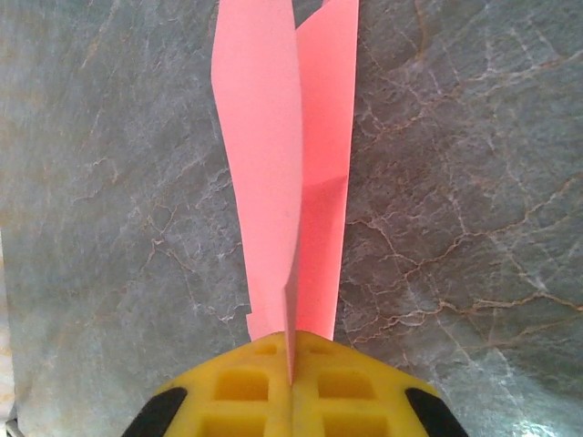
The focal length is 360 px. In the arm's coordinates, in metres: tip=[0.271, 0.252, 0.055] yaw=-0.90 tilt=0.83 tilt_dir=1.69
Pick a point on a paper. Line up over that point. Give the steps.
Paper: pixel (282, 79)
Spot straight below the gripper: (374, 312)
Gap right in the picture ≈ -0.040 m
Gap up in the picture ≈ 0.087 m
Picture right, in the arm's axes = (cos(yaw), sin(yaw)) = (cos(-0.90), sin(-0.90)) = (0.622, -0.783)
Picture up, in the arm's axes = (-sin(yaw), cos(yaw)) = (0.783, 0.622)
Move = gap right * picture right + gap up * picture up = -0.040 * (0.622, -0.783) + 0.087 * (0.783, 0.622) = (0.043, 0.085) m
Goal = tip + move = (0.271, 0.252) + (0.043, 0.085) = (0.314, 0.337) m
Distance to move = sqrt(0.043^2 + 0.085^2) = 0.095 m
Lined up before the move (within 0.02 m)? 0.095 >= 0.02, so no
